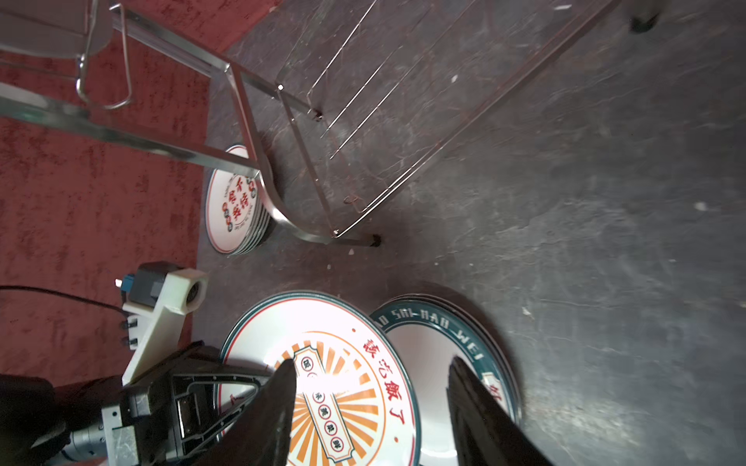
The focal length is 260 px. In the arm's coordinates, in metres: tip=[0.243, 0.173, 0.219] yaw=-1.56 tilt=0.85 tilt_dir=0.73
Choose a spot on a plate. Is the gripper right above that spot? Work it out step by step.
Plate: pixel (356, 416)
Where the gripper would land: (496, 307)
Offset right in the image ≈ -0.083 m
Offset up in the image ≈ -0.072 m
Image right, in the arm's axes = (cos(yaw), sin(yaw)) = (cos(-1.56), sin(-1.56)) = (0.011, -1.000)
Image up, in the arm's axes = (-sin(yaw), cos(yaw)) = (1.000, 0.011)
Move = offset right × image right + offset up × image up = -0.083 × (0.011, -1.000) + (-0.072) × (1.000, 0.011) = (-0.073, 0.082) m
New position = tip + move = (0.243, 0.173) + (-0.073, 0.082) = (0.170, 0.255) m
Distance to move = √((-0.073)² + 0.082²) = 0.110 m
Lined up (within 0.02 m)? 0.110 ≥ 0.02, so no
